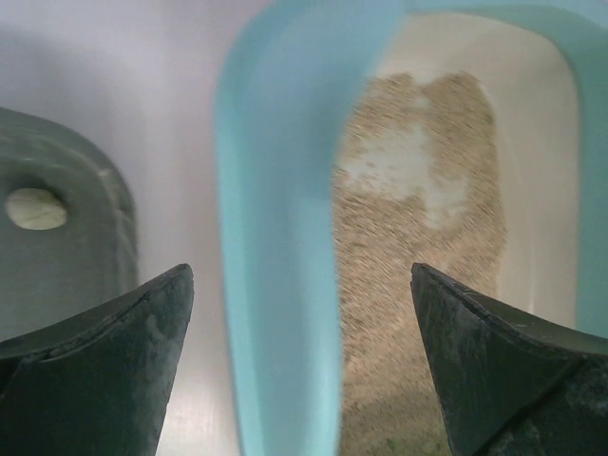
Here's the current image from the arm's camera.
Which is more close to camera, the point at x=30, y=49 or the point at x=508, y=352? the point at x=508, y=352
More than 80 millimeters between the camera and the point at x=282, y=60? yes
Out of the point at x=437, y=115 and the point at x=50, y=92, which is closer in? the point at x=50, y=92
